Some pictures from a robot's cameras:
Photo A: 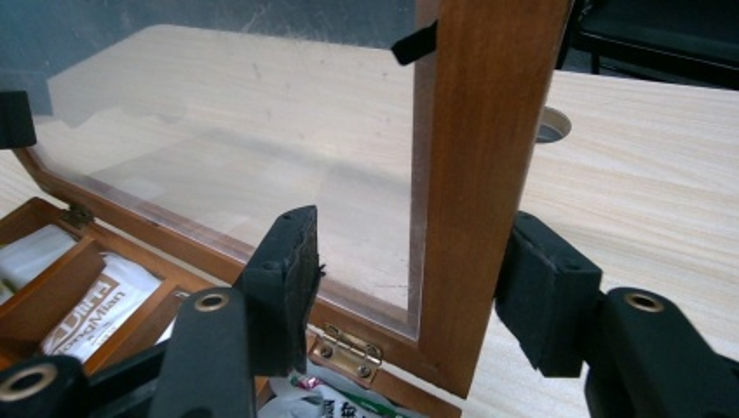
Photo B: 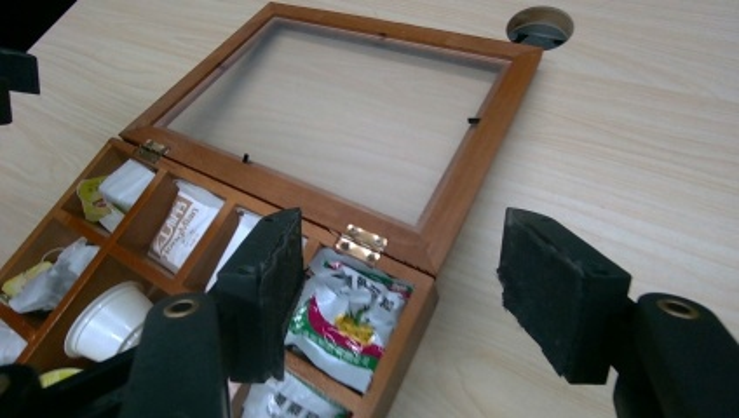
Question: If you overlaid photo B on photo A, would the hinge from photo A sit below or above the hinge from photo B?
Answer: below

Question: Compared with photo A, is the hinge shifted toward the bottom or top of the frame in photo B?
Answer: top

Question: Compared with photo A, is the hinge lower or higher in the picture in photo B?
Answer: higher

